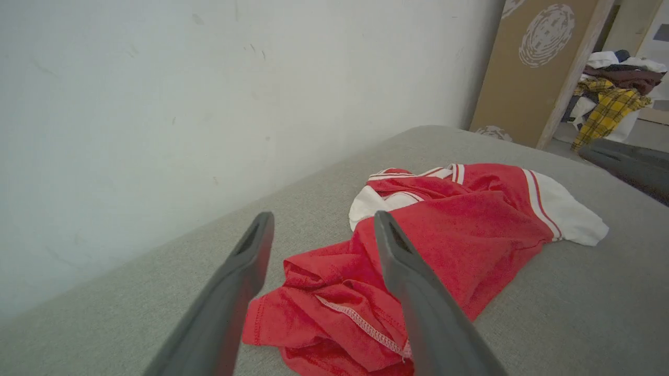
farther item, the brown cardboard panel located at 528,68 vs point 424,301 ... The brown cardboard panel located at 528,68
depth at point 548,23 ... 0.727 meters
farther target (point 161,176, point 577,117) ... Point 577,117
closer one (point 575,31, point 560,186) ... Point 560,186
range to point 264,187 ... 0.572 meters
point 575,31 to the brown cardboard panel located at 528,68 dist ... 0.151 meters
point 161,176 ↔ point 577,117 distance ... 1.594 meters
